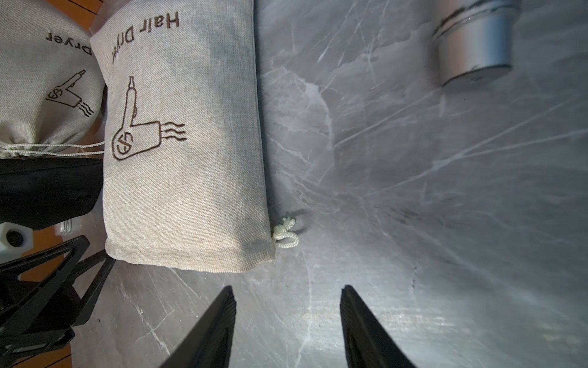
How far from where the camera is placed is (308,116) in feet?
0.526

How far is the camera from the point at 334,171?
15.0cm

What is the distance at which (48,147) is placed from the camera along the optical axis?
0.311m

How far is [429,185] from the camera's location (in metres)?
0.120

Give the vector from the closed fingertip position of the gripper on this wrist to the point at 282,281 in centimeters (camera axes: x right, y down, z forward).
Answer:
(-0.5, 2.9, 7.9)

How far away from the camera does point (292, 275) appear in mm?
169

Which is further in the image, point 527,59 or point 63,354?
point 63,354

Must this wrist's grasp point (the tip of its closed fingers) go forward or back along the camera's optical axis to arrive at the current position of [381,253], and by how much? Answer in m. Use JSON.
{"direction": "forward", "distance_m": 0.038}

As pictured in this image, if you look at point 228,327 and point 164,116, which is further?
point 164,116

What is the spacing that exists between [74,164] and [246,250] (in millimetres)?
367

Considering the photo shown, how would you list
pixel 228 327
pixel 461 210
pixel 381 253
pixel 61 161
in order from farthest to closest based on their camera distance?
pixel 61 161
pixel 381 253
pixel 461 210
pixel 228 327

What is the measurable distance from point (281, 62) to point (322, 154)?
83 millimetres

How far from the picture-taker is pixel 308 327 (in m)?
0.161

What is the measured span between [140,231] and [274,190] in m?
0.115

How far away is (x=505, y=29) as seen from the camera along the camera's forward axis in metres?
0.086

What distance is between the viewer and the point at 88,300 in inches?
9.27

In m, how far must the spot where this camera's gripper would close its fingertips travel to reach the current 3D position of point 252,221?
0.068

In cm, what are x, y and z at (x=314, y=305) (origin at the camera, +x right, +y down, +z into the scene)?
(2.1, 9.0, 15.9)

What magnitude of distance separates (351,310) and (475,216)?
0.084 meters

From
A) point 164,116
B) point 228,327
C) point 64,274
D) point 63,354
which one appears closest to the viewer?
point 228,327

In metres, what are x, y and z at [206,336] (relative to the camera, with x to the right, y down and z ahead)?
(-0.026, 0.047, 0.067)

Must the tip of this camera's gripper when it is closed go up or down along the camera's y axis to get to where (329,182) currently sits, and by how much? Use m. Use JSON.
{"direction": "up", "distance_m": 0.049}

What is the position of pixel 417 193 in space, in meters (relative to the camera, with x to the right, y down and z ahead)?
(0.078, 0.008, 0.123)

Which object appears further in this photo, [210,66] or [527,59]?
[210,66]

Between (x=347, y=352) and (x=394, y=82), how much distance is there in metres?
0.141

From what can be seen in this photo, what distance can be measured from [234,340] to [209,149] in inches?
7.01

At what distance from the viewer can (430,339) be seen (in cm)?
12.0
